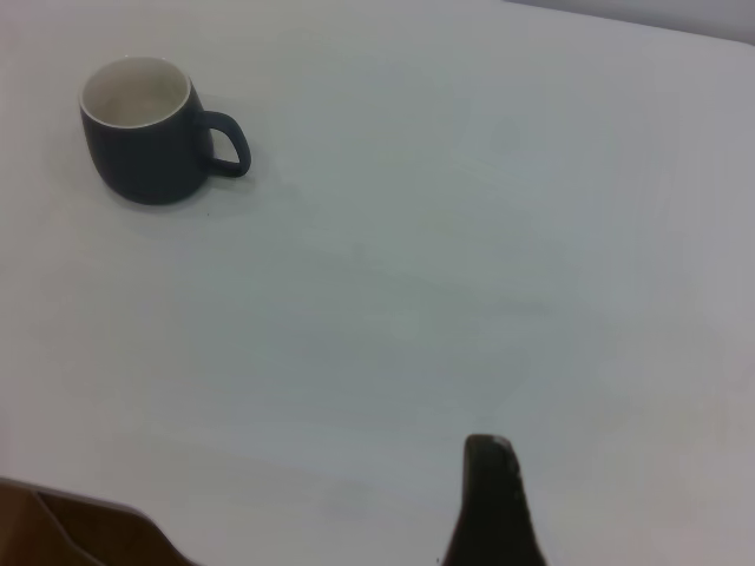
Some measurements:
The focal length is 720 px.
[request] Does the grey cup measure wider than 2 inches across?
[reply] Yes.
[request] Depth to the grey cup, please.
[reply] 20.4 inches.
